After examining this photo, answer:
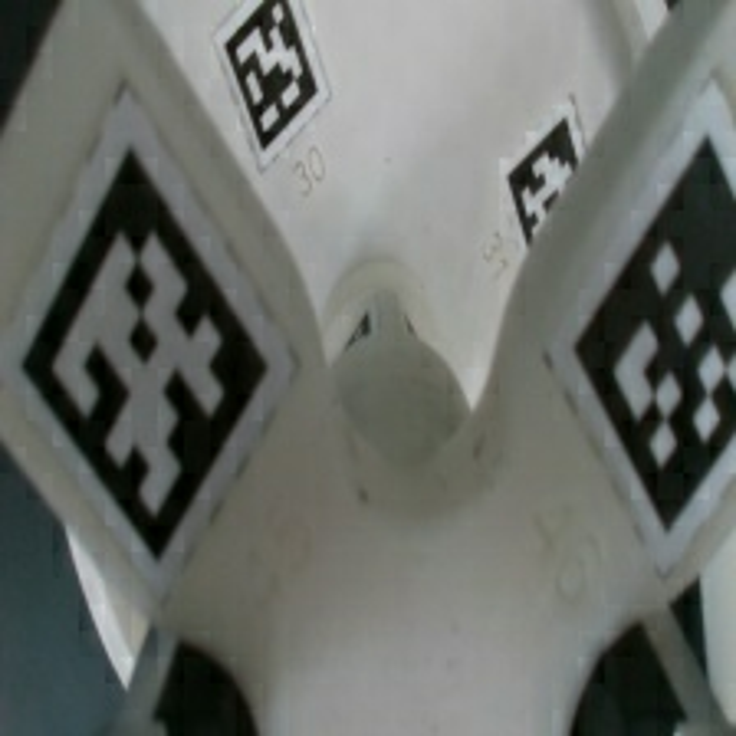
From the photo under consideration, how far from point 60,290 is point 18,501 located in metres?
0.155

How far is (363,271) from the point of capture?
0.533ft

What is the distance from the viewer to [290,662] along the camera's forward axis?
0.216ft

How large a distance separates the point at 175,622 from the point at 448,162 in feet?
0.392

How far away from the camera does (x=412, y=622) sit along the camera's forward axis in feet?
0.215

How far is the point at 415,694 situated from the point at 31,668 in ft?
0.594

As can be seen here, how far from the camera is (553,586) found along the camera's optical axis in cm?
6.6

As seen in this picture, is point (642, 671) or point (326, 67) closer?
point (642, 671)

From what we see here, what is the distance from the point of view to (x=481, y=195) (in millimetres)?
162

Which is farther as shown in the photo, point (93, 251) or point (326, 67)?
point (326, 67)

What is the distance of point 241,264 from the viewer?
5.5cm

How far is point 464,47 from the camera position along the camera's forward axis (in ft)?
0.506

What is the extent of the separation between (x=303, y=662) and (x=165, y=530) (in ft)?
0.063

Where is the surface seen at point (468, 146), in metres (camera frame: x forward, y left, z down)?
(0.159, -0.029, -0.037)

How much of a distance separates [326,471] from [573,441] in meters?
0.029

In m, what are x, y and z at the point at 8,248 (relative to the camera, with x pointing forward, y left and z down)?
(0.053, 0.037, -0.007)

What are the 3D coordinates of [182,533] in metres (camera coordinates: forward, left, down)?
(0.061, 0.022, 0.011)

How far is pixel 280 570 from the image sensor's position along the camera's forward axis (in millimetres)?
63

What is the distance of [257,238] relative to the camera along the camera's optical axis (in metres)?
0.057

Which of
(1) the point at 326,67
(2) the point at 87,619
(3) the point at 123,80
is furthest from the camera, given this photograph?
(2) the point at 87,619

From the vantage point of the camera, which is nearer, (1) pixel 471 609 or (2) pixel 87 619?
(1) pixel 471 609

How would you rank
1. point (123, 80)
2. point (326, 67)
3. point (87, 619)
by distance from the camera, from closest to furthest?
point (123, 80), point (326, 67), point (87, 619)
